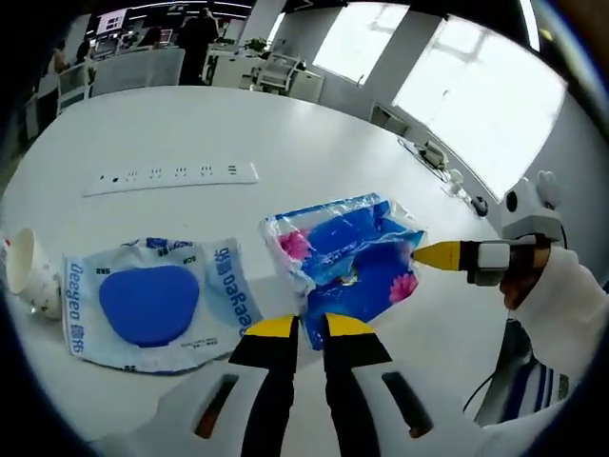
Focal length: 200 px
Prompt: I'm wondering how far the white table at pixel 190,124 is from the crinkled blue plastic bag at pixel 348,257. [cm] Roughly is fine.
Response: It comes to 42 centimeters.

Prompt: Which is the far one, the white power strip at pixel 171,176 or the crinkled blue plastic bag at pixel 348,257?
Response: The white power strip is deeper.

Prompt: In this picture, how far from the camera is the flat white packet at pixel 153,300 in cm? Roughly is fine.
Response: Its depth is about 13 centimeters.

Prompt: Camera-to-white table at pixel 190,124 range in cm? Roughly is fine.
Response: I'd estimate 34 centimeters.

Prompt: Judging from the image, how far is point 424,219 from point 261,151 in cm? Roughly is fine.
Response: Approximately 43 centimeters.

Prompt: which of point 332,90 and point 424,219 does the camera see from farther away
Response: Farther: point 332,90

